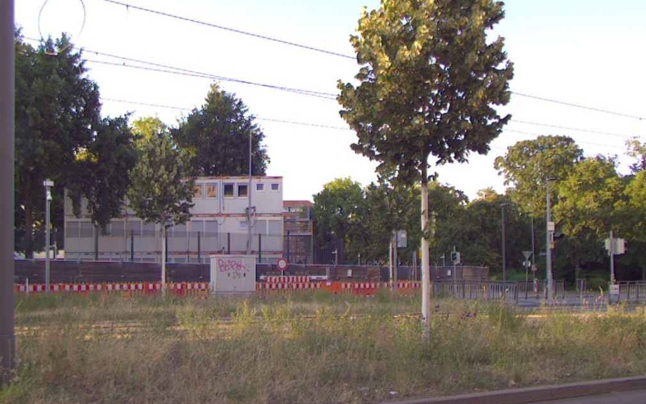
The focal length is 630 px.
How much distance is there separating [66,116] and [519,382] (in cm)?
3423

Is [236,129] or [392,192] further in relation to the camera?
[236,129]

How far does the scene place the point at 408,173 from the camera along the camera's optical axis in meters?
9.60

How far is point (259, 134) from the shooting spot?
6103 centimetres

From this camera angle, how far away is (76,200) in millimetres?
38213

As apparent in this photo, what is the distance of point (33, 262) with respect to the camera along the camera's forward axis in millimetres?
32962

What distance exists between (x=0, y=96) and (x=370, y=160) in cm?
567

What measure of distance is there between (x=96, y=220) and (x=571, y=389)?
44651 millimetres

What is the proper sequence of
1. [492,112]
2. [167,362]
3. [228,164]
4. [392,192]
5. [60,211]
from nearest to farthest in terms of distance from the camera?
1. [167,362]
2. [492,112]
3. [392,192]
4. [60,211]
5. [228,164]

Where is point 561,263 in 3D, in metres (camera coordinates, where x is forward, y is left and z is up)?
(73.80, -26.26, -6.85)

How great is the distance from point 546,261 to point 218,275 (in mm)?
52659

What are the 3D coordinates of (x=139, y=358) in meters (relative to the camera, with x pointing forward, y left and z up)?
(6.86, 2.10, -1.72)

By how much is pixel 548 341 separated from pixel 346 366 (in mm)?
4215

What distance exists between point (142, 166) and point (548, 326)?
14561mm

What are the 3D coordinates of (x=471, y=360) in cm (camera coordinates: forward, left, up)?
(868, -199, -207)

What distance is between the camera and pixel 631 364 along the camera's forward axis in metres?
8.50

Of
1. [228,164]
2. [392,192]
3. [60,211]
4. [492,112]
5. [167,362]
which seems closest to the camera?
[167,362]

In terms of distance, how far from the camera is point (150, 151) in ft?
71.9

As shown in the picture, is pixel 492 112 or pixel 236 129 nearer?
pixel 492 112

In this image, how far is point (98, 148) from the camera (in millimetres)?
40759

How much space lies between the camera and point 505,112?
9576 mm

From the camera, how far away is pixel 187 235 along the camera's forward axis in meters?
47.6

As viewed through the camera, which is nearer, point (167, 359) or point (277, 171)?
point (167, 359)
